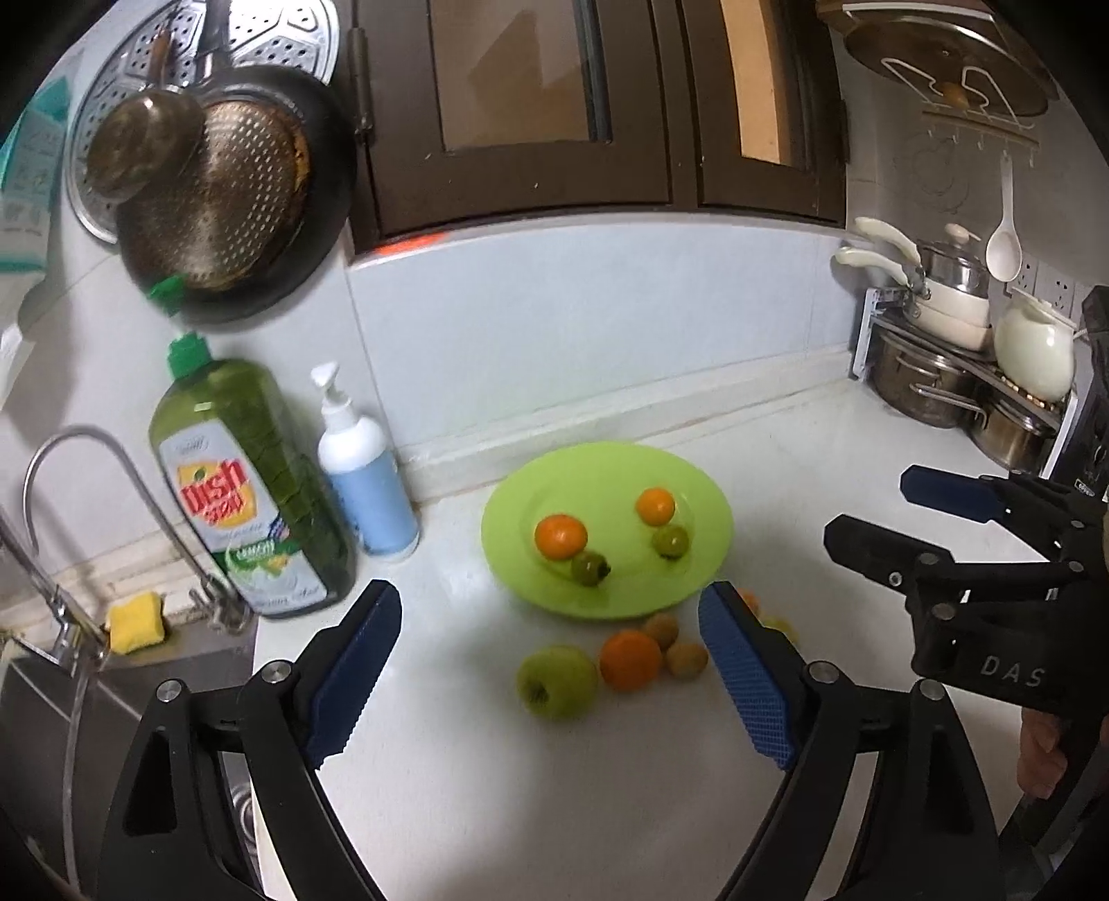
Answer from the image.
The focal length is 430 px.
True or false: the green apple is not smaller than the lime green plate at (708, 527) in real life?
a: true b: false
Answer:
b
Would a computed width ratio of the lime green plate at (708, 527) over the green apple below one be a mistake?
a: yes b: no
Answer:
a
